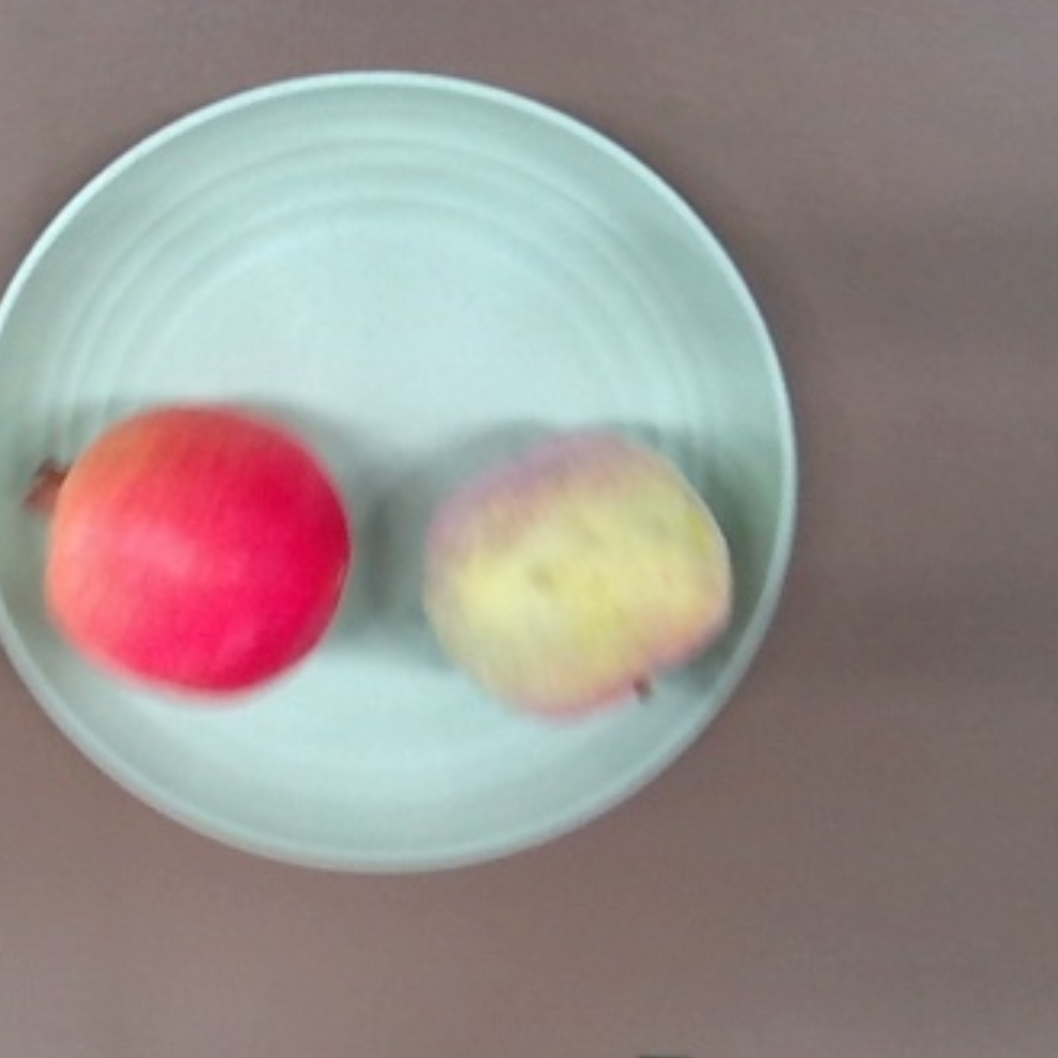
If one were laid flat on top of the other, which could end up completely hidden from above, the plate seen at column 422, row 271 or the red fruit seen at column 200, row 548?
the red fruit
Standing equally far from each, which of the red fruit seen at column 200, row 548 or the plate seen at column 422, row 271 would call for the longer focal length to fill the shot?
the red fruit
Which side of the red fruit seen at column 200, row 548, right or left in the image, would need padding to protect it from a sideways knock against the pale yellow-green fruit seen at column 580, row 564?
right
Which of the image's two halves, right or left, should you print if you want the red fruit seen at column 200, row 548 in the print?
left
